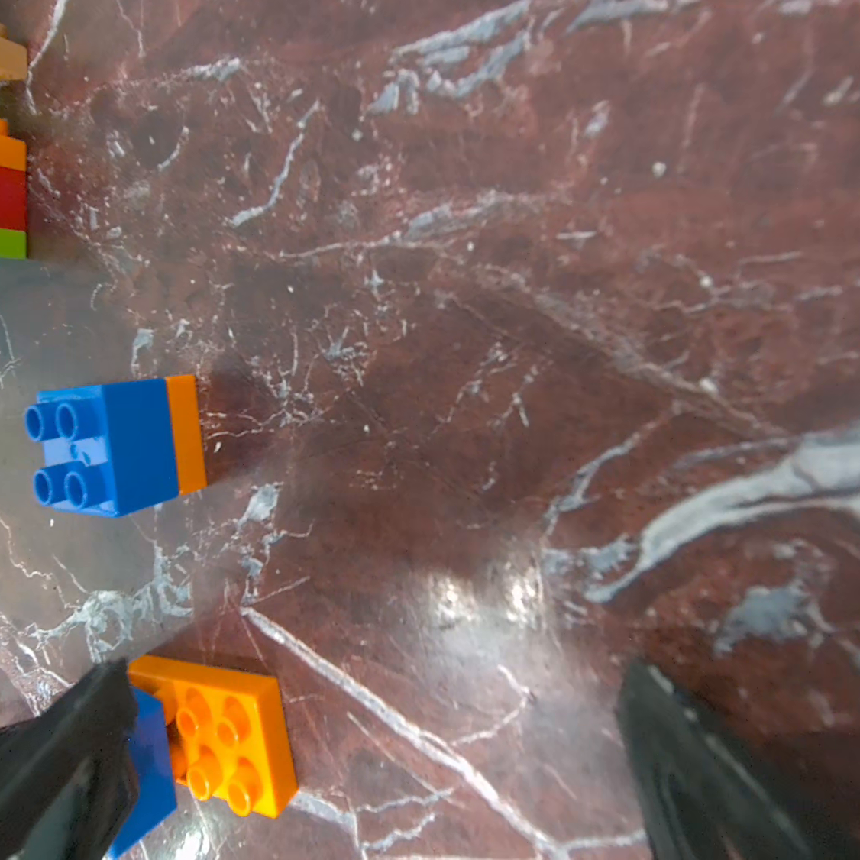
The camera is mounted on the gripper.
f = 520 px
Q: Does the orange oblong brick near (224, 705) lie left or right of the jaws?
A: left
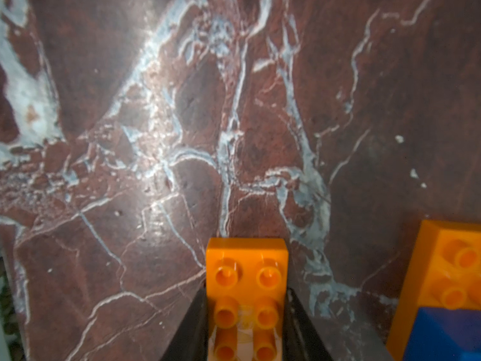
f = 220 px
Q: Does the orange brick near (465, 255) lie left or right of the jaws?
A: right
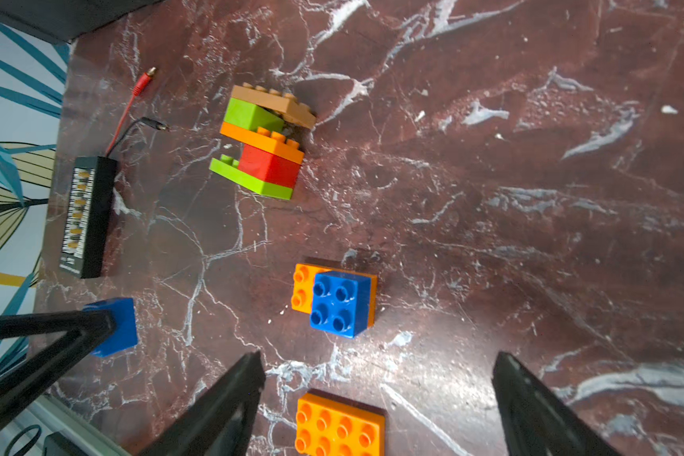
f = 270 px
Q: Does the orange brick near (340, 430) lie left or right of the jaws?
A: left
